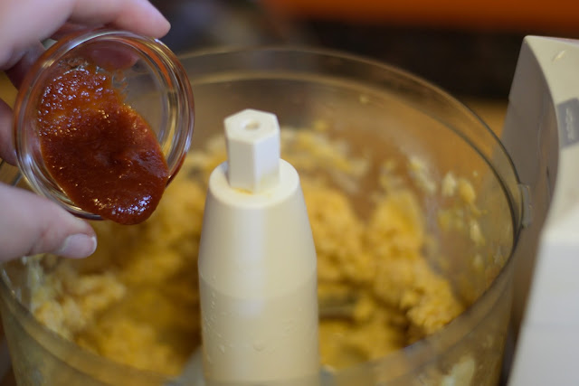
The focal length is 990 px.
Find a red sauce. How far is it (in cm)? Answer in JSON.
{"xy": [99, 147], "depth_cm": 32.5}
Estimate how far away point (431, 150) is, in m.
0.381
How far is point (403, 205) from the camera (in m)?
0.401
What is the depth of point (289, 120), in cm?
41.1
